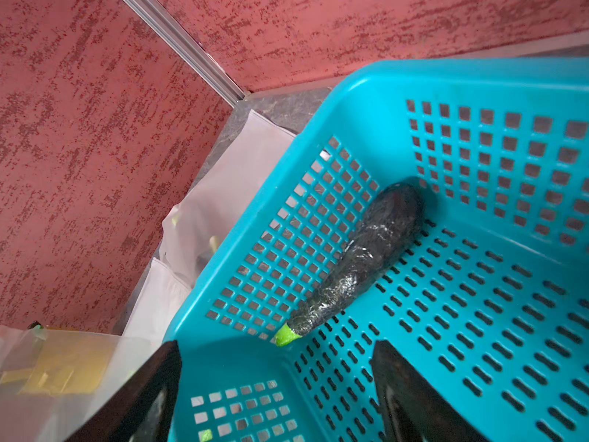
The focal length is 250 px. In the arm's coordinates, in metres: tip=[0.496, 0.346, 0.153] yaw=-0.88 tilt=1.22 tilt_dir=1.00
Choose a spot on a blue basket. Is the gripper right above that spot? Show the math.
Blue basket: at (346, 95)
Spot straight below the gripper: (392, 384)
Offset right in the image ≈ 0.045 m (measured in the arm's xy plane; from this camera angle, the point appears left of the landing spot)
Offset up in the image ≈ 0.153 m
Image right, in the arm's axes = (cos(yaw), sin(yaw)) = (cos(-0.88), sin(-0.88)) = (0.637, -0.771)
Image up, in the arm's axes = (-sin(yaw), cos(yaw)) = (0.771, 0.637)
Move = offset right · image right + offset up · image up = 0.045 · (0.637, -0.771) + 0.153 · (0.771, 0.637) = (0.147, 0.063) m
Target = tip + move = (0.496, 0.346) + (0.147, 0.063) = (0.643, 0.409) m
Length of the move = √(0.147² + 0.063²) = 0.160 m
Lined up (within 0.02 m)? 0.160 ≥ 0.02, so no
